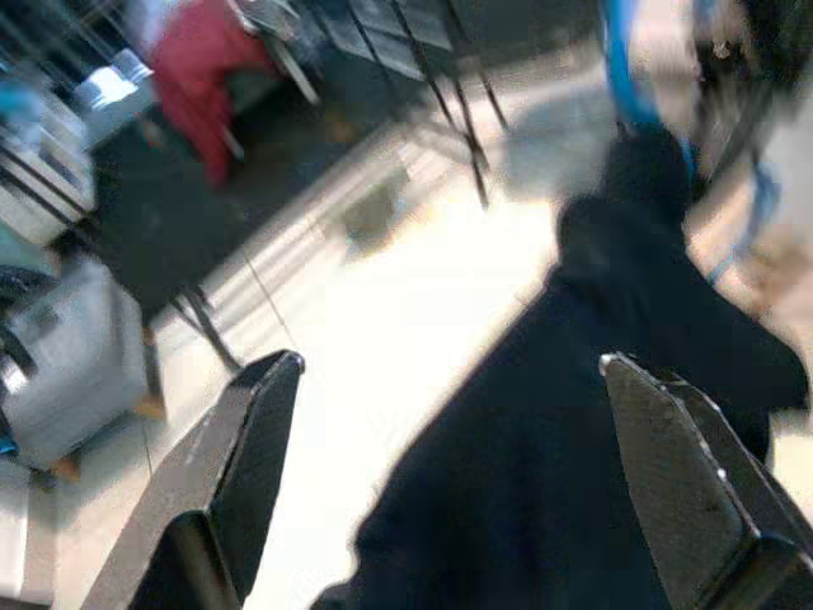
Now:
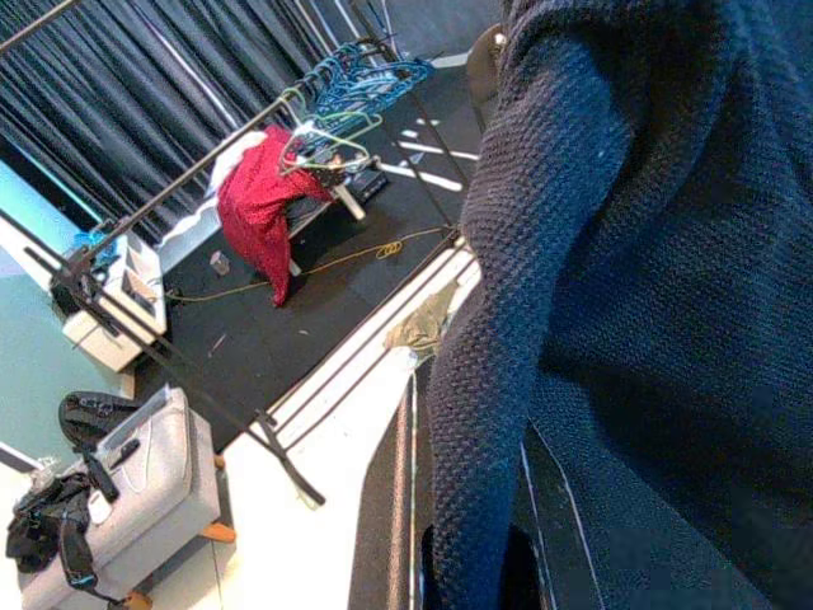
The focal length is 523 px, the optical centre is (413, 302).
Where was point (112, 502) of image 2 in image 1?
[30, 376]
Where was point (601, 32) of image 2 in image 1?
moved
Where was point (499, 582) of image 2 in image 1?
on the gripper
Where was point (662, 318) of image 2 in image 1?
moved
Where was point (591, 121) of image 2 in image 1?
out of view
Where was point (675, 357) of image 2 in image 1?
moved
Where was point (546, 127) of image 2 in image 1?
out of view
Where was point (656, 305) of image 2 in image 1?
moved
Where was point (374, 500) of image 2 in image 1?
on the gripper
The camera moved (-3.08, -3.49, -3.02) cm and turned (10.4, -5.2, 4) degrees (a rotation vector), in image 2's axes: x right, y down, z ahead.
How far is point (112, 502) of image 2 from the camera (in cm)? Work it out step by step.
Match in image 1: (30, 376)
Lens distortion: small
Corrected for the turn = (30, 376) rotated by (-10.4, 5.2, -4) degrees = (92, 494)
Disparity in x = 92 - 112 = -20 px
Pixels from centre = 92 - 413 = -321 px
Depth = (focal length · move right - pixels from centre · move ahead) / disparity = (523 · (-3.08) - (-321) · (-3.02)) / (-20) = (-1610.84 - 969.42) / (-20) = -2580.26 / (-20) = 129.0 cm
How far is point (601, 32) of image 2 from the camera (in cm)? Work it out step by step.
Match in image 1: it moved, so can't triangulate
Depth by eye ≈ 6.7 cm
